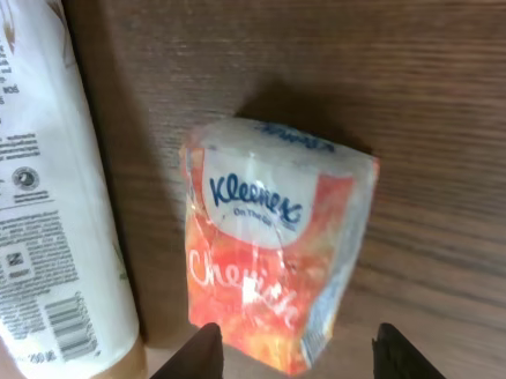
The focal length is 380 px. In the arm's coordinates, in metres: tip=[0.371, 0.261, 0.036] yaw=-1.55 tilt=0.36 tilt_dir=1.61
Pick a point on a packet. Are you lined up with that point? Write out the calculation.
Packet: at (280, 192)
Where the gripper would land: (312, 306)
Gap right in the image ≈ -0.009 m
Gap up in the image ≈ 0.034 m
Image right, in the arm's axes = (cos(yaw), sin(yaw)) = (cos(-1.55), sin(-1.55)) = (0.021, -1.000)
Image up, in the arm's axes = (-sin(yaw), cos(yaw)) = (1.000, 0.021)
Move = gap right × image right + gap up × image up = -0.009 × (0.021, -1.000) + 0.034 × (1.000, 0.021) = (0.034, 0.010) m
Target = tip + move = (0.371, 0.261) + (0.034, 0.010) = (0.405, 0.271) m
Distance to move = √(0.034² + 0.010²) = 0.035 m
Lined up (within 0.02 m)? 0.035 ≥ 0.02, so no
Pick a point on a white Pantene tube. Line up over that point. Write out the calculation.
White Pantene tube: at (17, 208)
Where the gripper would land: (312, 306)
Gap right in the image ≈ -0.105 m
Gap up in the image ≈ 0.016 m
Image right, in the arm's axes = (cos(yaw), sin(yaw)) = (cos(-1.55), sin(-1.55)) = (0.021, -1.000)
Image up, in the arm's axes = (-sin(yaw), cos(yaw)) = (1.000, 0.021)
Move = gap right × image right + gap up × image up = -0.105 × (0.021, -1.000) + 0.016 × (1.000, 0.021) = (0.014, 0.105) m
Target = tip + move = (0.371, 0.261) + (0.014, 0.105) = (0.385, 0.366) m
Distance to move = √(0.014² + 0.105²) = 0.106 m
Lined up to begin with (within 0.02 m)? 0.106 ≥ 0.02, so no
